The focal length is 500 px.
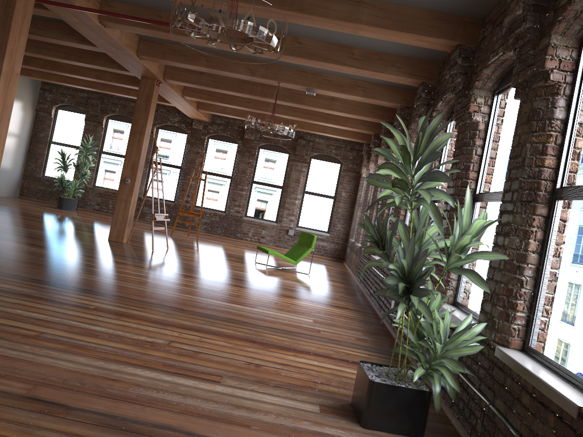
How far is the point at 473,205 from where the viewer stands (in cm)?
462

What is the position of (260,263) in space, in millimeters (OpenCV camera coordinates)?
(-624, 1368, 10147)

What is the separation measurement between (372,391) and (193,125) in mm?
11643

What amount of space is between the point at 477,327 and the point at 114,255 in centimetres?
604

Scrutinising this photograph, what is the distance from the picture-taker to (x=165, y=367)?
359cm

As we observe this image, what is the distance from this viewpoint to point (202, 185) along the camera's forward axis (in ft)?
46.9

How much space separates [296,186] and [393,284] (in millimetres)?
10928

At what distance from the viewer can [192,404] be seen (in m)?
3.08

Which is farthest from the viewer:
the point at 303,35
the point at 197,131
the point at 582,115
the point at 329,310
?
the point at 197,131

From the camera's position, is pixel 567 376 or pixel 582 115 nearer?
pixel 567 376

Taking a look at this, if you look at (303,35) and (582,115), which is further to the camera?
(303,35)

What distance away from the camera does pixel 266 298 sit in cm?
678

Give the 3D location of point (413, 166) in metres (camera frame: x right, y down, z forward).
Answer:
(0.79, -0.19, 3.26)

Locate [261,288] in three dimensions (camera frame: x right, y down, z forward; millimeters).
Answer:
(-448, 1376, 7415)

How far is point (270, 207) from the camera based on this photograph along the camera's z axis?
14217 millimetres

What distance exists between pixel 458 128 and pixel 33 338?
13.6 feet

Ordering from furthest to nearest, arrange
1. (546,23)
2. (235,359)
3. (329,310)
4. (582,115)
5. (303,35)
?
(329,310)
(303,35)
(235,359)
(546,23)
(582,115)

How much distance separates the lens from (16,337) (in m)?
3.60

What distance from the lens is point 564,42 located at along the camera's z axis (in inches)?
126

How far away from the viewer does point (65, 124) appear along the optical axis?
47.4ft

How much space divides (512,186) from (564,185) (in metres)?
0.36

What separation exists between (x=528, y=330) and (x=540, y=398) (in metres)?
0.64
